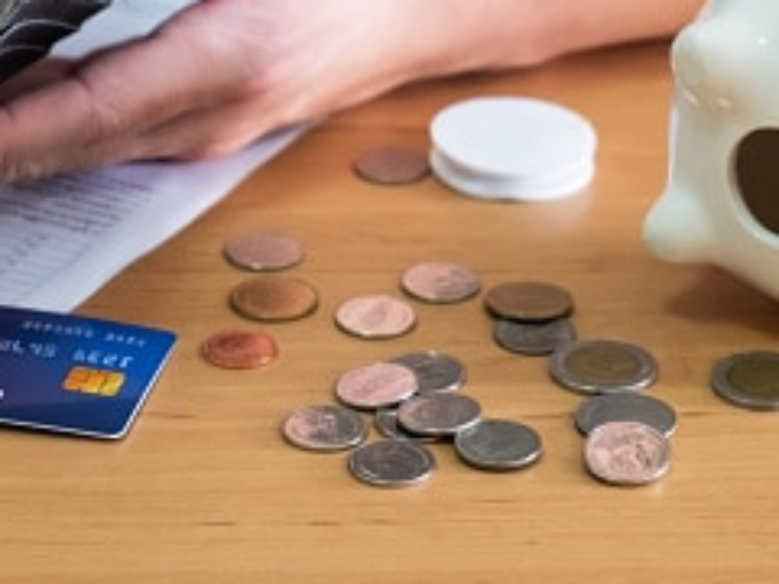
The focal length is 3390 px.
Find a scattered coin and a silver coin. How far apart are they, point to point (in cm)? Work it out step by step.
Scattered coin: at (764, 381), depth ≈ 78.3 cm
Silver coin: at (602, 365), depth ≈ 78.7 cm
Offset in the image plane ≈ 3.7 cm
Depth offset = 78.7 - 78.3 = 0.4 cm
Distance = √(offset in the image plane² + depth offset²) = √(3.7² + 0.4²) = 3.7 cm
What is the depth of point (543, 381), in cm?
78.2
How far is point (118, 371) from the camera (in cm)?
77.4
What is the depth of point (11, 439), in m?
0.75
